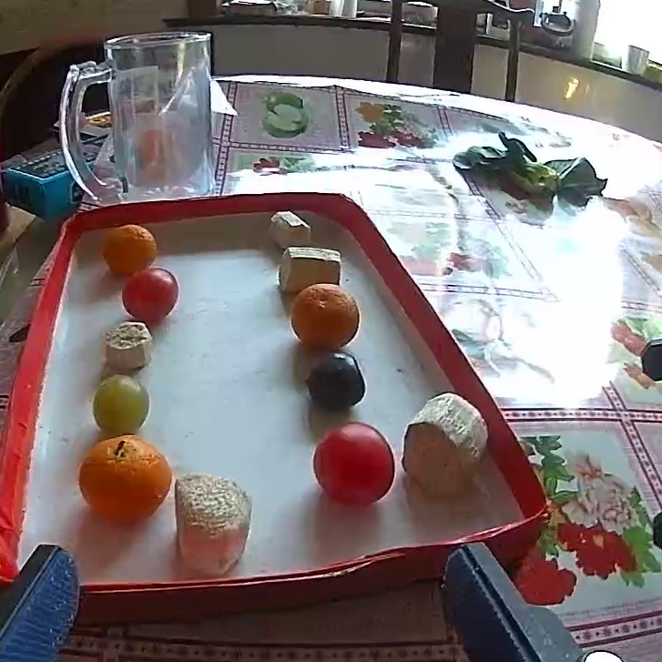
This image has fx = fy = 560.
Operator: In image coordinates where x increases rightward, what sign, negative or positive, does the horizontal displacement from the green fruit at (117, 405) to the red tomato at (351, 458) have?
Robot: positive
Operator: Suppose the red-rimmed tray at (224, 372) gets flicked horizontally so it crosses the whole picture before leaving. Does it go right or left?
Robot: right
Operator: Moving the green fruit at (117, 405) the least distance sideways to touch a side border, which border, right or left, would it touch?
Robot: left
